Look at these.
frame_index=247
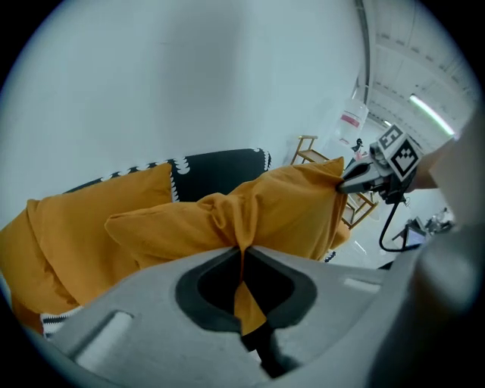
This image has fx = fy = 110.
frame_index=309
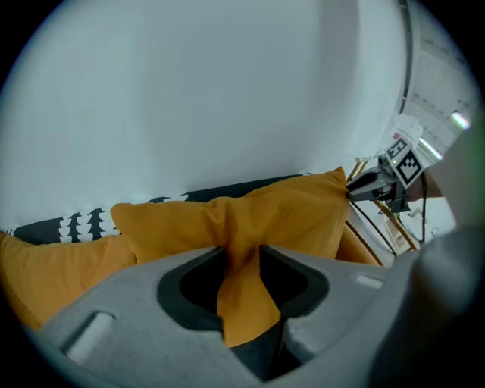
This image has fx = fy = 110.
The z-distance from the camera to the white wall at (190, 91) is 11.2 cm.
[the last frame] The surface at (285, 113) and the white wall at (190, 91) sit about 17.8 cm from each other.
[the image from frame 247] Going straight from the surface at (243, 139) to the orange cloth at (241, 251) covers 55.2 cm.
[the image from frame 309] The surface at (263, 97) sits 15.8 cm from the camera.
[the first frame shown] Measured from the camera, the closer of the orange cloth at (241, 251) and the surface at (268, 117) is the orange cloth at (241, 251).
